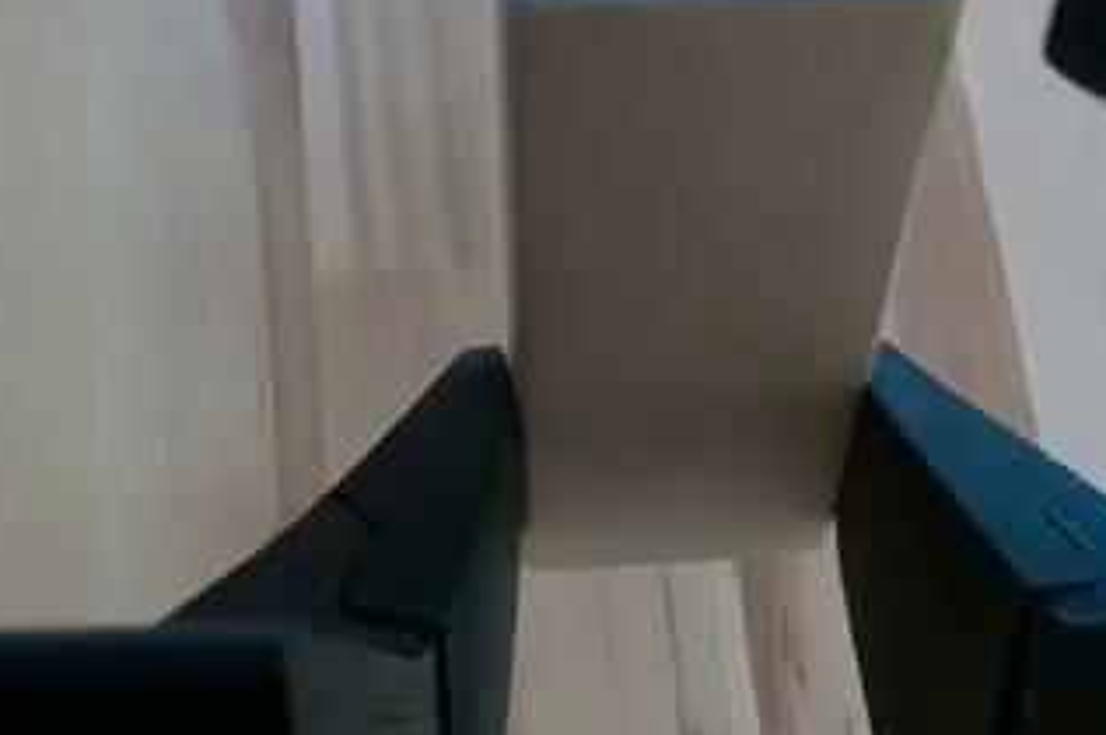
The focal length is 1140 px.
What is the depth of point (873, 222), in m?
0.089
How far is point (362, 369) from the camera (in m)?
0.245
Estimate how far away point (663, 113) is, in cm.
8.1
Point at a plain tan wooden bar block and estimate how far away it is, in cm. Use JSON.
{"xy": [726, 54], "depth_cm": 7.8}
